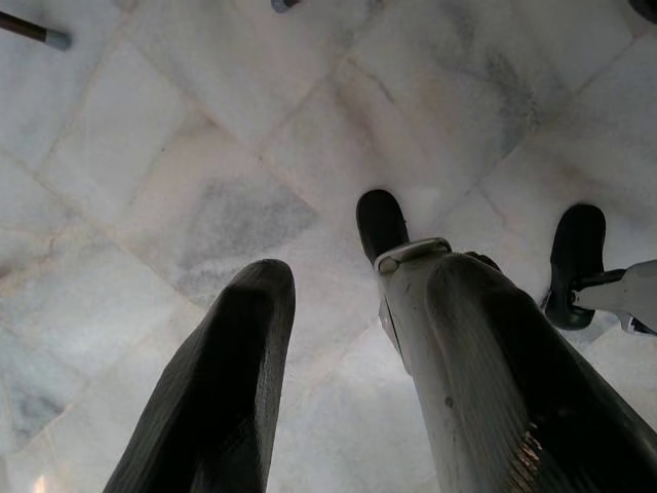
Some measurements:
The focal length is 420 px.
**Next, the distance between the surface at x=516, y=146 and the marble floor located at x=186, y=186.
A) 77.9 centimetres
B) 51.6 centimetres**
B) 51.6 centimetres

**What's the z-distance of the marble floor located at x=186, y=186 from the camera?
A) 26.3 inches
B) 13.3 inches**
A) 26.3 inches

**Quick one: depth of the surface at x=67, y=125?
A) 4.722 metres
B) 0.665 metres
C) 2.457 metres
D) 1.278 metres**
B) 0.665 metres

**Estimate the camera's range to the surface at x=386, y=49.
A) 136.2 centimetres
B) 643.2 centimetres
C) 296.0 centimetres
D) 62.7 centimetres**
D) 62.7 centimetres

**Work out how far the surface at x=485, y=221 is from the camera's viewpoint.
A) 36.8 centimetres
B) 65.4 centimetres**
B) 65.4 centimetres

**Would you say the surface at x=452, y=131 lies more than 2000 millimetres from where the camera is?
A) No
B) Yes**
A) No

